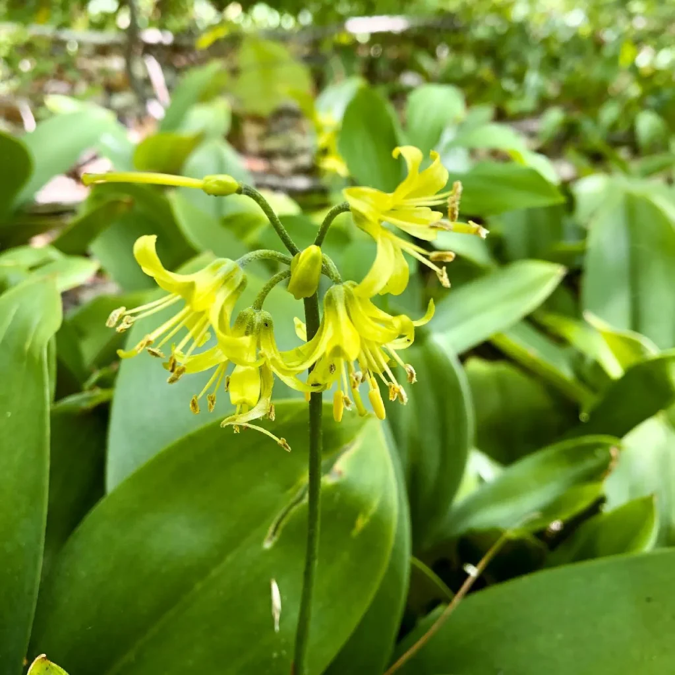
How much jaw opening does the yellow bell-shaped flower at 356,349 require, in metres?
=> 0.020 m
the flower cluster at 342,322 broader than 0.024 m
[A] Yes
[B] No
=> [A]
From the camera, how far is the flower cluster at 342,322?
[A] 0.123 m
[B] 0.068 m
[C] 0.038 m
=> [A]
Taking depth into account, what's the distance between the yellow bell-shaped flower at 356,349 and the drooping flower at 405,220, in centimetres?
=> 2.1 cm
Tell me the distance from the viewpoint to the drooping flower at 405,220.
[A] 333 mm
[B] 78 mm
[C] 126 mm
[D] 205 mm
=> [C]
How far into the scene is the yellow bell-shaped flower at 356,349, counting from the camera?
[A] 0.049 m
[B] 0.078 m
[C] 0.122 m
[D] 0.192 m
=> [C]
